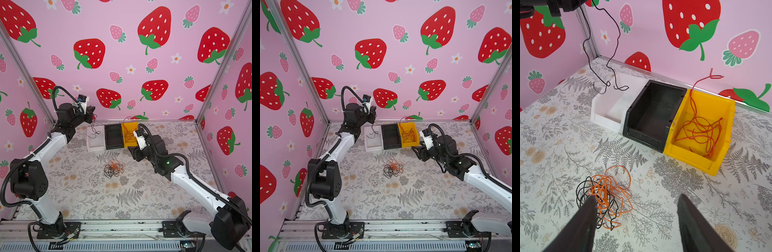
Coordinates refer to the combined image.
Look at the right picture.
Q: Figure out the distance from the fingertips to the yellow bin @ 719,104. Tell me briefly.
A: Approximately 0.365 m.
